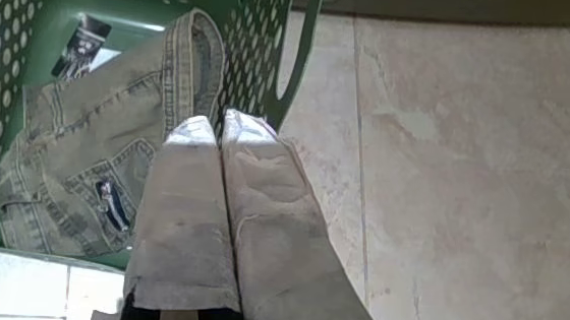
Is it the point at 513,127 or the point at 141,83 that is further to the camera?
the point at 513,127

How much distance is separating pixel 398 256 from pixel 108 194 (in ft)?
1.143

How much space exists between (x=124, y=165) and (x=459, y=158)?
16.48 inches

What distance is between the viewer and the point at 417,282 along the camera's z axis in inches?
30.72

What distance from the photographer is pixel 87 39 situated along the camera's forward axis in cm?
74.4

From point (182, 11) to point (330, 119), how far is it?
218 millimetres

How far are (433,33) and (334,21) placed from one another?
12.6 cm

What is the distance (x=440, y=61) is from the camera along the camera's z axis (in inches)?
33.75

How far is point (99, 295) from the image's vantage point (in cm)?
68.5

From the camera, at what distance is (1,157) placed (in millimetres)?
663

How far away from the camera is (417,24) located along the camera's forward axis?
2.831 ft

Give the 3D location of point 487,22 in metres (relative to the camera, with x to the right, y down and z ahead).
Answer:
(0.245, -0.173, 0.872)

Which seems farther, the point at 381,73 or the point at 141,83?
the point at 381,73

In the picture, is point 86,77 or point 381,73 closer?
point 86,77

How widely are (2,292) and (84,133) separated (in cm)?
20.2

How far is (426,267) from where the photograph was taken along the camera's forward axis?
788 millimetres

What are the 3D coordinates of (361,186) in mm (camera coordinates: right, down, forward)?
(84, 30, 793)

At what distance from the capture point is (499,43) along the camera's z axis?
2.899ft

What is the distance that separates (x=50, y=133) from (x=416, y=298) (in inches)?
17.64

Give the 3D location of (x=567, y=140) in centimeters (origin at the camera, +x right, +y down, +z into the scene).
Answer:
(33.7, -2.4, 87.1)

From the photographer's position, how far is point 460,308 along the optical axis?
2.578ft
